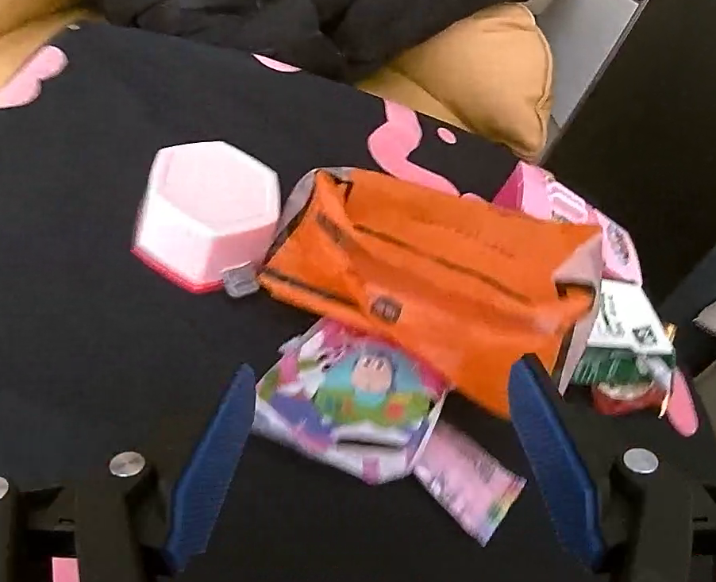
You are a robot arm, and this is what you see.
**What distance is there between the orange packet located at (431,274) and the cartoon wrapper located at (352,392) (centimeters)? Roughly is fine. Tell me briefly.**
Close to 5 centimetres.

**What distance is there between pixel (203,125) and the pink hexagonal box located at (209,211) (centimeters)? Roughly is fine. Tell me briefly.**
Close to 11 centimetres.

**What distance is there between pixel (331,472) and pixel (119,115) (centimeters)? Roughly is fine. Tell me briefly.**
Close to 23 centimetres.

**What distance is there between pixel (560,291) and pixel (456,557) (centimeters)? Roughly is fine. Tell me briefly.**
Close to 11 centimetres.

**What distance is there between pixel (687,179) and pixel (360,276) (centimeters)? Roughly is fine. Tell me briefly.**
Close to 54 centimetres.

